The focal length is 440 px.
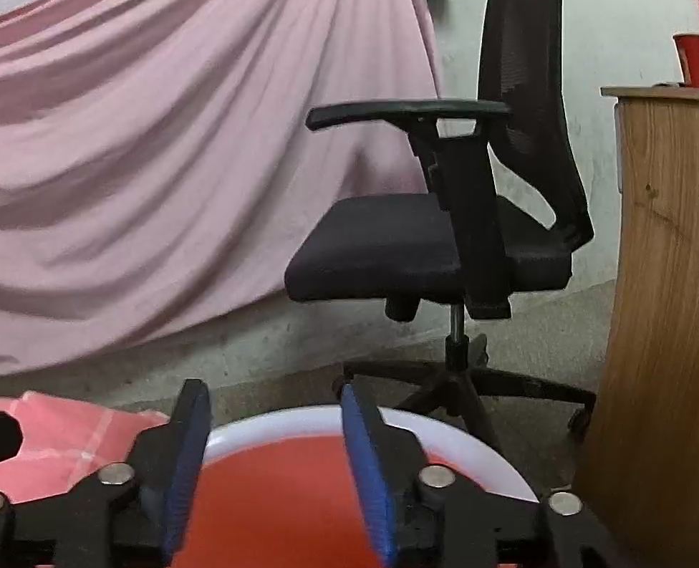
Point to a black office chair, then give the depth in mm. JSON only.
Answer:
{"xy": [475, 230], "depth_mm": 485}

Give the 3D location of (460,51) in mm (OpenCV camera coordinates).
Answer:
(333, -637, 1081)

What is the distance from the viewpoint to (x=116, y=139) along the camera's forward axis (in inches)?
34.13

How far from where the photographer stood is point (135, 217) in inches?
37.11

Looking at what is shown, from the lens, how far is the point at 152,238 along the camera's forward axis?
0.967 meters

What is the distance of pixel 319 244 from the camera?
70.1cm

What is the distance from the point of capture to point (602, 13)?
1210 mm

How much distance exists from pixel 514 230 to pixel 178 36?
850mm

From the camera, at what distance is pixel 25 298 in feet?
2.902

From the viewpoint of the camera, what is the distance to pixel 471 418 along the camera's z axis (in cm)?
75.9

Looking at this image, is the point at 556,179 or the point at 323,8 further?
the point at 323,8

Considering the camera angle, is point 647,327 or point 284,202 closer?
point 647,327

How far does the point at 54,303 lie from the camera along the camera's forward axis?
0.919 m

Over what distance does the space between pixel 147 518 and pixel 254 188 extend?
985 millimetres

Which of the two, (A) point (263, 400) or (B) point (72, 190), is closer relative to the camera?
(B) point (72, 190)

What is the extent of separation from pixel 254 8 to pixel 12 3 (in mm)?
661

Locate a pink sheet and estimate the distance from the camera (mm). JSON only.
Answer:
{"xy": [131, 158], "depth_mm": 901}

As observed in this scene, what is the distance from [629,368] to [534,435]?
14.94 inches

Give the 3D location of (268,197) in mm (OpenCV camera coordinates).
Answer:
(-189, -207, 1024)
